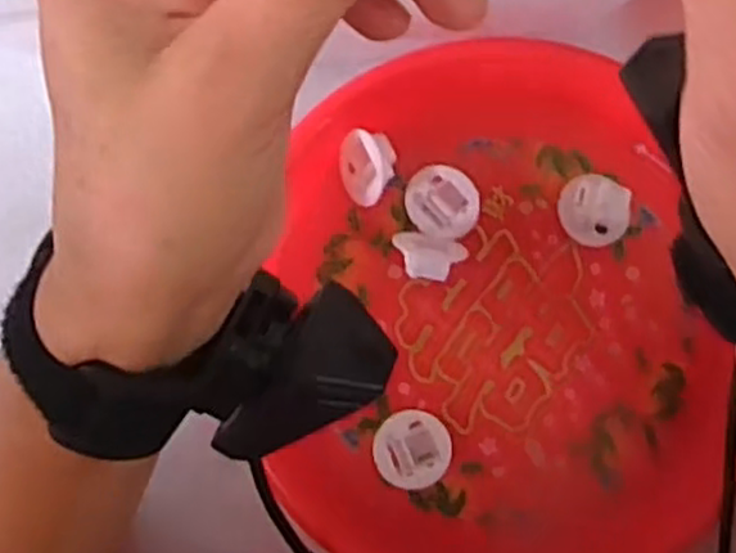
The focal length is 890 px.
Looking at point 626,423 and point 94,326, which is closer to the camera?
point 94,326

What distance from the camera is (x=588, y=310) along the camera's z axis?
40.5cm

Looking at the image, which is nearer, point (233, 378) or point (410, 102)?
point (233, 378)

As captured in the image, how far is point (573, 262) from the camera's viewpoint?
0.406 meters

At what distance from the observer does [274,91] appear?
0.571 ft

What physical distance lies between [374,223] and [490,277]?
0.058m

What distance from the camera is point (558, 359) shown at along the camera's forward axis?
40.3 centimetres

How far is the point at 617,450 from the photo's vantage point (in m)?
0.400

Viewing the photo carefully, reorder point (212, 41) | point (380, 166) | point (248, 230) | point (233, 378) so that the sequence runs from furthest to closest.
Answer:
1. point (380, 166)
2. point (233, 378)
3. point (248, 230)
4. point (212, 41)

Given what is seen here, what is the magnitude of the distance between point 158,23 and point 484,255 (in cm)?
25.0

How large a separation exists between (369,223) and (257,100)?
0.766ft

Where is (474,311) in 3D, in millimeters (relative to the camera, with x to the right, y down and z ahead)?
(49, 16, 404)

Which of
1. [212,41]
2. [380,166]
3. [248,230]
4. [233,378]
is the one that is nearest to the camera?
[212,41]

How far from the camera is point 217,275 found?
8.11 inches

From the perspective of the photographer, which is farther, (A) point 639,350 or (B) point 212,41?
(A) point 639,350

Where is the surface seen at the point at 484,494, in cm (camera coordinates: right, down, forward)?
(5.3, 9.8, 39.9)

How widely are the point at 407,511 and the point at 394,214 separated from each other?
0.437 feet

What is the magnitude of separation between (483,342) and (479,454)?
0.050 meters

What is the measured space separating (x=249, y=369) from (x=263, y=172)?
8.2 cm

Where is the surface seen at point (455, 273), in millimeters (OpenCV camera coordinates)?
(40, -1, 406)

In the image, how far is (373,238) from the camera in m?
0.405

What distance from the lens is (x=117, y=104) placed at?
0.177 meters

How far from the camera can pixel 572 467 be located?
40.1cm
